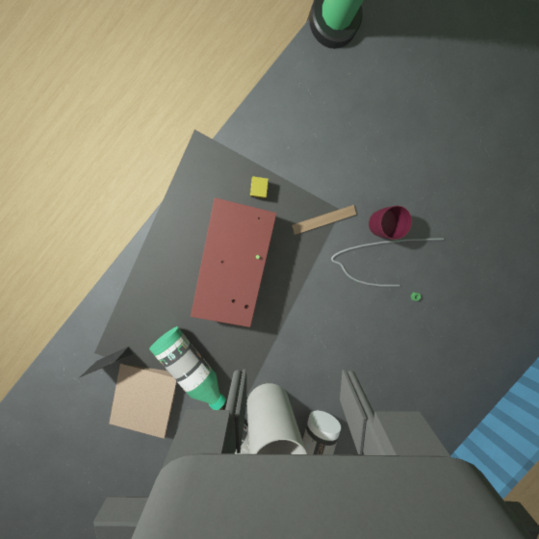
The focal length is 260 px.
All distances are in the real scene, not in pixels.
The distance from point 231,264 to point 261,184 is 15.2 centimeters.
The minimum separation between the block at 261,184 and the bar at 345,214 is 7.2 centimeters.
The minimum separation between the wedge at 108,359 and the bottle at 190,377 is 4.9 centimeters.
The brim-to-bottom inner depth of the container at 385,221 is 4.3 centimeters.
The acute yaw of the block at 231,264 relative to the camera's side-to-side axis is 77 deg.
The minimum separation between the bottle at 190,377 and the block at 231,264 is 4.2 centimeters.
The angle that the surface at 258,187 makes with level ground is 0 deg.
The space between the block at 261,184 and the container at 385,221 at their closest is 21.2 centimeters.
